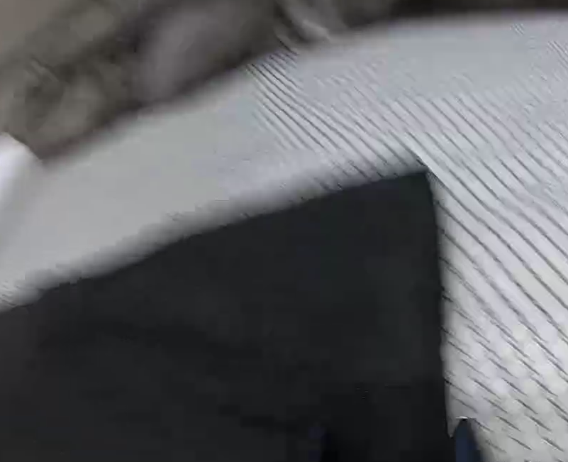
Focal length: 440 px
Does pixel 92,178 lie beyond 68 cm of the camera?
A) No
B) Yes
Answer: A
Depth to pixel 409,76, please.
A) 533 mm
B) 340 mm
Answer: B
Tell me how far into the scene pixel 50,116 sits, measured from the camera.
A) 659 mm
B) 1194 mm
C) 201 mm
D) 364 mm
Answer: A
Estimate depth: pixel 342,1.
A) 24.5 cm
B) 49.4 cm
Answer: B
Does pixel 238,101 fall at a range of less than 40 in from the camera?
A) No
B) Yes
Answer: B
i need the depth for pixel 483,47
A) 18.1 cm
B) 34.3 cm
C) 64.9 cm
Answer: B
